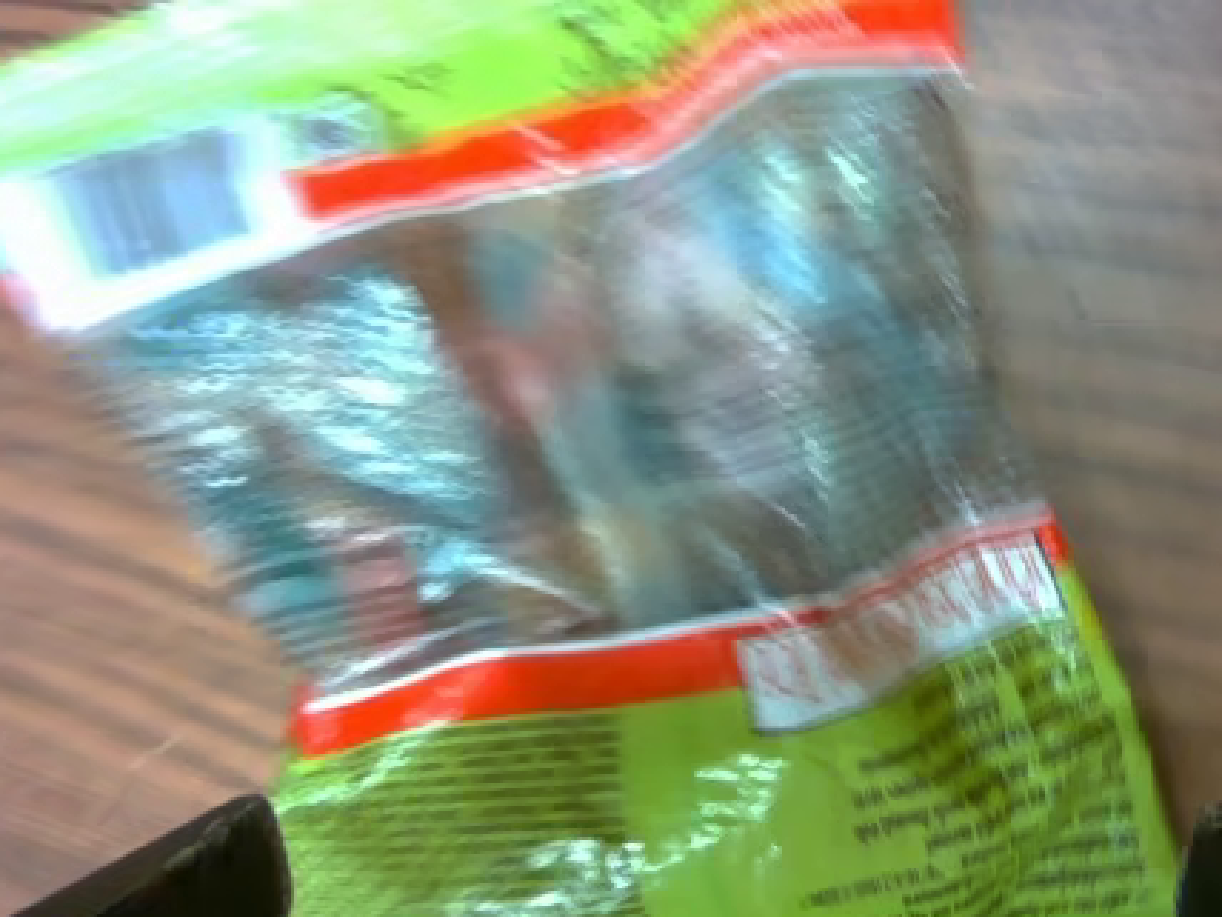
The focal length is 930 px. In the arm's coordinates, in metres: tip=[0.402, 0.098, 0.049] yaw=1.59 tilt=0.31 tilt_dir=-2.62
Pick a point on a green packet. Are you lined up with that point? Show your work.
Green packet: pixel (492, 275)
Going straight down, the gripper lands at: (780, 675)
Error right in the picture ≈ -0.045 m
Error up in the picture ≈ 0.062 m
Picture right, in the arm's axes = (cos(yaw), sin(yaw)) = (cos(1.59), sin(1.59)) = (-0.019, 1.000)
Picture up, in the arm's axes = (-sin(yaw), cos(yaw)) = (-1.000, -0.019)
Move = error right × picture right + error up × picture up = -0.045 × (-0.019, 1.000) + 0.062 × (-1.000, -0.019) = (-0.061, -0.046) m
New position = tip + move = (0.402, 0.098) + (-0.061, -0.046) = (0.341, 0.052) m
Length of the move = √((-0.061)² + (-0.046)²) = 0.076 m
Lined up (within 0.02 m)? 0.076 ≥ 0.02, so no
